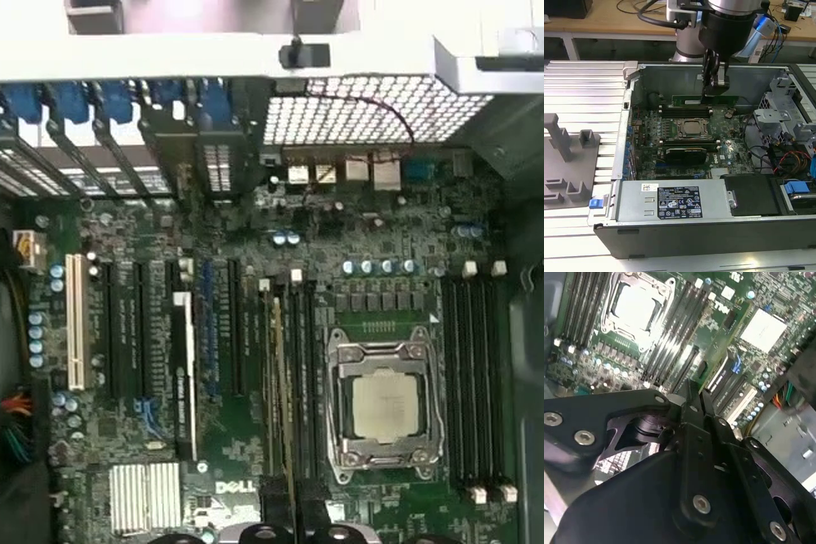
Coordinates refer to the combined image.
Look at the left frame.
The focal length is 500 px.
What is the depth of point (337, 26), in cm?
35.6
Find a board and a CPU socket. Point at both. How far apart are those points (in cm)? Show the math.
Board: pixel (238, 441), depth: about 32.9 cm
CPU socket: pixel (383, 406), depth: about 32.6 cm
Difference across the image: about 9.8 cm
Depth difference = 32.9 - 32.6 = 0.3 cm
Total distance = sqrt(difference across the image^2 + depth difference^2) = sqrt(9.8^2 + 0.3^2) = 9.8 cm
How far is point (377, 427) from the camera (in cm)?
32.6
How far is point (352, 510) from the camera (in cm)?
33.1
